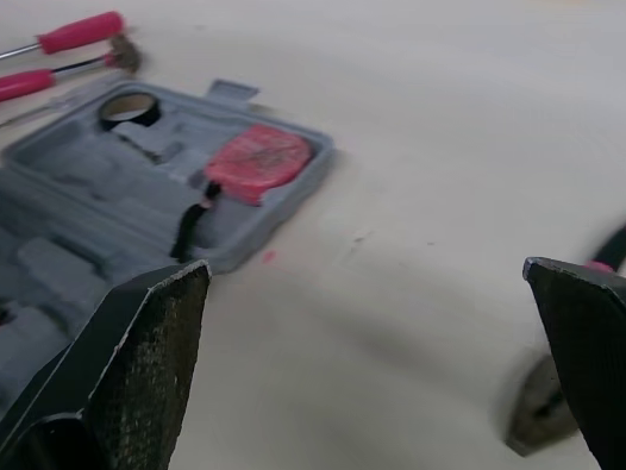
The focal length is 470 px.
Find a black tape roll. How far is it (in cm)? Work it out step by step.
Pixel: (138, 108)
Edges: (97, 114), (160, 106)
Span in pixels = sqrt((160 - 97)**2 + (114 - 106)**2) = 64 px
True span ~ 4.7 cm
Depth = focal length * true span / span in pixels = 470 * 4.7 / 64 = 34.5 cm
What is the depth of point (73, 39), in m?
0.48
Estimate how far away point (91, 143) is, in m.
0.34
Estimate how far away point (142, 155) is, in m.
0.32
